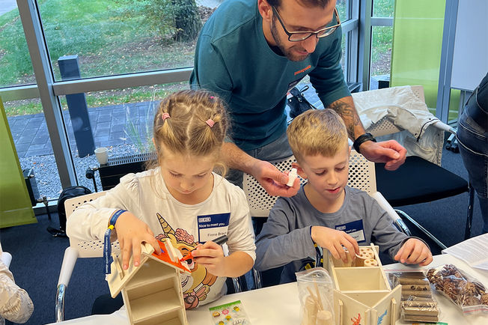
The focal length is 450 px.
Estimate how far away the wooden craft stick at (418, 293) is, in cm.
120.8
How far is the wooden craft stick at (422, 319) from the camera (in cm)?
115.9
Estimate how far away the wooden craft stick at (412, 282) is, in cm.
124.2
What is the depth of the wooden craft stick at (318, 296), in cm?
112.3
